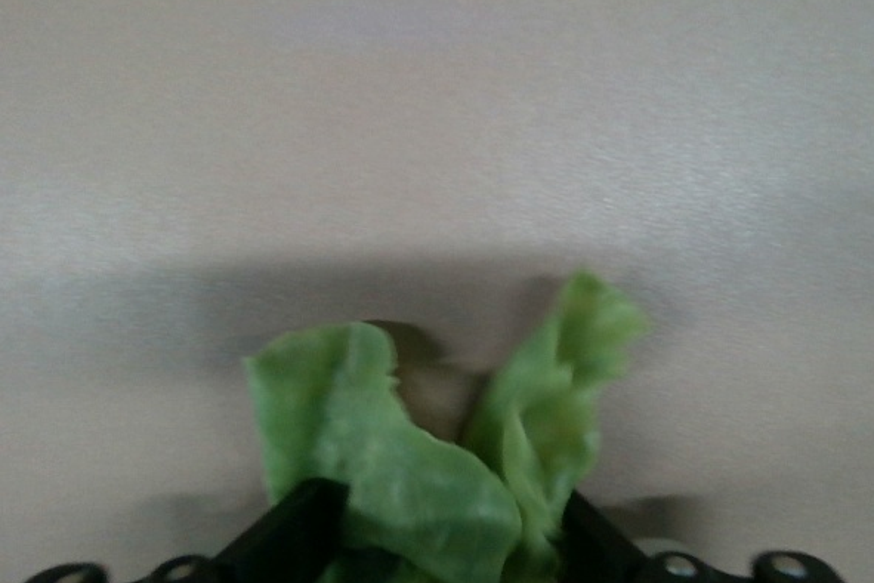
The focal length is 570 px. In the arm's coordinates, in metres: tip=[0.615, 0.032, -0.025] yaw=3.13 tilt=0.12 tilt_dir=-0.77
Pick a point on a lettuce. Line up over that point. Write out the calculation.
Lettuce: pixel (451, 524)
Going straight down, the gripper lands at: (439, 490)
Offset right in the picture ≈ 0.010 m
Offset up in the picture ≈ 0.013 m (measured in the arm's xy plane; from this camera angle, the point appears below the landing spot)
Picture right, in the arm's axes = (cos(yaw), sin(yaw)) = (cos(3.13), sin(3.13)) = (-1.000, 0.012)
Picture up, in the arm's axes = (-sin(yaw), cos(yaw)) = (-0.012, -1.000)
Move = offset right × picture right + offset up × picture up = 0.010 × (-1.000, 0.012) + 0.013 × (-0.012, -1.000) = (-0.010, -0.013) m
New position = tip + move = (0.615, 0.032) + (-0.010, -0.013) = (0.605, 0.019) m
Length of the move = √((-0.010)² + (-0.013)²) = 0.016 m
Already lined up (within 0.02 m)? 0.016 < 0.02, so yes
